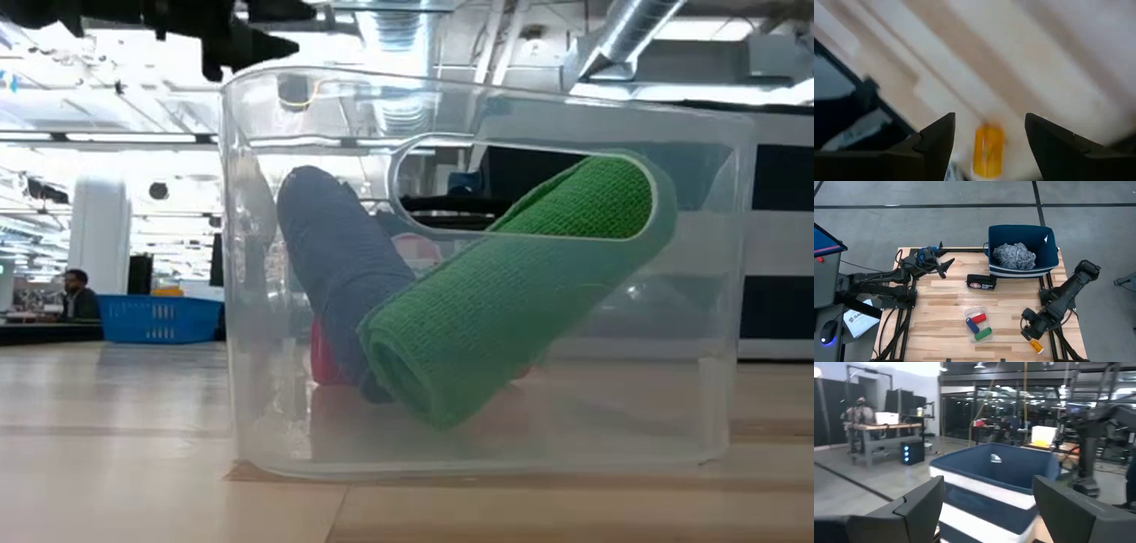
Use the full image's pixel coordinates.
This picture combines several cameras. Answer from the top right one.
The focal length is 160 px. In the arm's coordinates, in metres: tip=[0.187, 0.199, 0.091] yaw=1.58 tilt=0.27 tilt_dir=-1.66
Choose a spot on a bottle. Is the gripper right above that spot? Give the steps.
Bottle: at (988, 151)
Where the gripper would land: (1006, 79)
Gap right in the image ≈ -0.014 m
Gap up in the image ≈ -0.093 m
Image right, in the arm's axes = (cos(yaw), sin(yaw)) = (cos(1.58), sin(1.58)) = (-0.009, 1.000)
Image up, in the arm's axes = (-sin(yaw), cos(yaw)) = (-1.000, -0.009)
Move = gap right × image right + gap up × image up = -0.014 × (-0.009, 1.000) + (-0.093) × (-1.000, -0.009) = (0.093, -0.013) m
New position = tip + move = (0.187, 0.199) + (0.093, -0.013) = (0.280, 0.186) m
Length of the move = √(0.093² + (-0.013)²) = 0.094 m
Lined up (within 0.02 m)? 0.094 ≥ 0.02, so no
